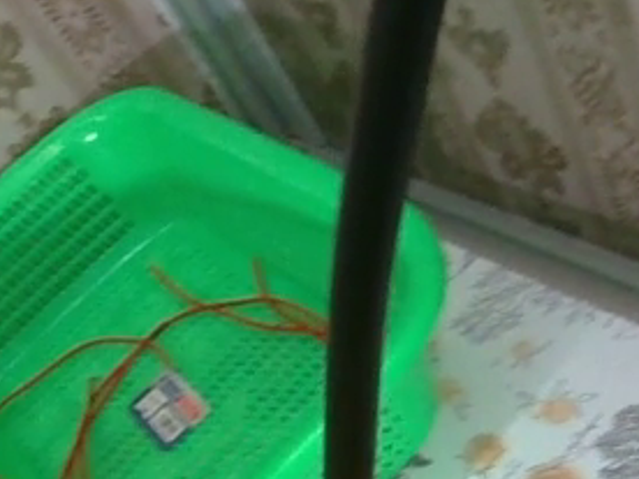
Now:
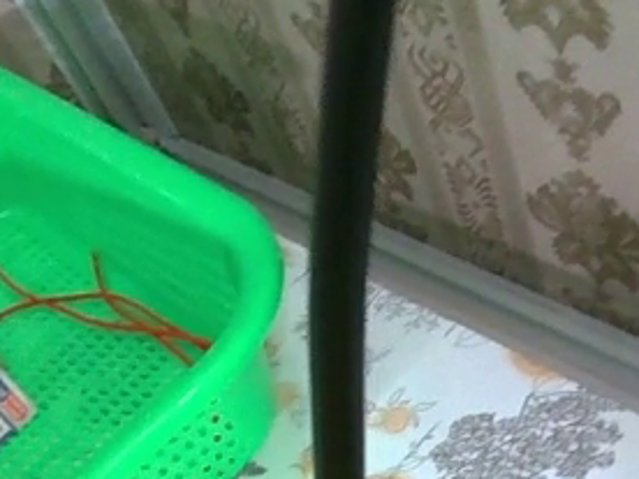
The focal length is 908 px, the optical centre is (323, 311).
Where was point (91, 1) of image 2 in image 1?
[242, 21]
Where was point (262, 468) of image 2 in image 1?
[428, 459]
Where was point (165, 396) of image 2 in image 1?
hidden
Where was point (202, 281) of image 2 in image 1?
hidden
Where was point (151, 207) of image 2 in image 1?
[313, 213]
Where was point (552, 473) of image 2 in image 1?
out of view
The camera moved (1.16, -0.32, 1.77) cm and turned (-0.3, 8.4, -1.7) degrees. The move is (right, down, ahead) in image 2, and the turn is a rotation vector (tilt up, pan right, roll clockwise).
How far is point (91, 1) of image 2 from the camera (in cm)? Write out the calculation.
In image 1: (242, 21)
Lens distortion: small
Without the rotation = (242, 21) rotated by (0.3, -8.4, 1.7) degrees = (114, 4)
Disparity in x = 114 - 91 = 23 px
Pixels from centre = 114 - 323 = -209 px
Depth = (focal length * move right - pixels from centre * move ahead) / disparity = (908 * 1.16 - (-209) * 1.77) / 23 = (1053.28 - (-369.93)) / 23 = 1423.21 / 23 = 61.9 cm
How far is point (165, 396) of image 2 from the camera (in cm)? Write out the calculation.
In image 1: hidden, so can't triangulate
Depth ≈ 32.1 cm
